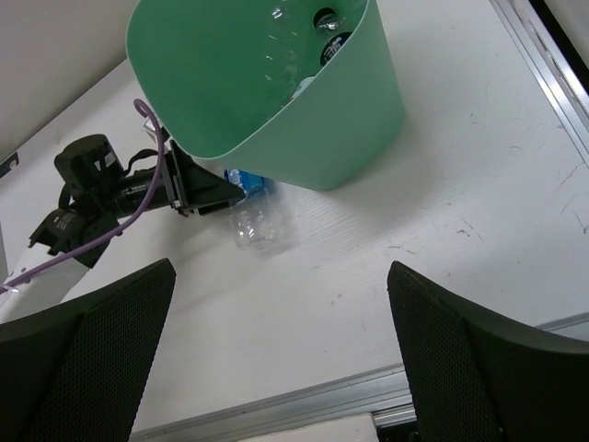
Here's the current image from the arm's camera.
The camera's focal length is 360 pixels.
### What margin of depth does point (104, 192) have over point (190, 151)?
0.186 metres.

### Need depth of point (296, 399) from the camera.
0.527 metres.

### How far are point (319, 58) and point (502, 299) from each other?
0.369 metres.

